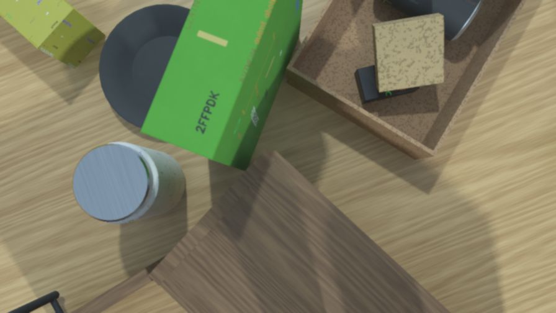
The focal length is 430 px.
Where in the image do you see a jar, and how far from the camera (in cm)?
[126,182], 43.2 cm

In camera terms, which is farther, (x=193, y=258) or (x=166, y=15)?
(x=166, y=15)

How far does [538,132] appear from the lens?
57.5cm

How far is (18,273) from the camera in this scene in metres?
0.573

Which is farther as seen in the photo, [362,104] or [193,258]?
[362,104]

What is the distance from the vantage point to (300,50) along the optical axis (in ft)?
1.675

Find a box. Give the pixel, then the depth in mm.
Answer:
(409, 52), 512 mm

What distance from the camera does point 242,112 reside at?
0.360 meters

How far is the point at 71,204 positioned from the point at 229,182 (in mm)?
214

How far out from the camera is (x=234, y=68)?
1.013ft

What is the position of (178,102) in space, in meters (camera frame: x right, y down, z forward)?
(-0.071, -0.039, 0.308)

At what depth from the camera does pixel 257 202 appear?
1.316 ft

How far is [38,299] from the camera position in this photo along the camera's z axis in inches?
20.19

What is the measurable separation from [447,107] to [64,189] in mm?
513

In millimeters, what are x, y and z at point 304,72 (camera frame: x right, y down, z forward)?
(36, -112, 582)

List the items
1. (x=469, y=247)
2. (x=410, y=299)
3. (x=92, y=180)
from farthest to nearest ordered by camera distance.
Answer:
(x=469, y=247), (x=92, y=180), (x=410, y=299)

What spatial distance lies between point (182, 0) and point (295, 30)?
7.18 inches

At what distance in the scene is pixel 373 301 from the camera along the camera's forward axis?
39.4cm

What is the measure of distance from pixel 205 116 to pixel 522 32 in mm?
491
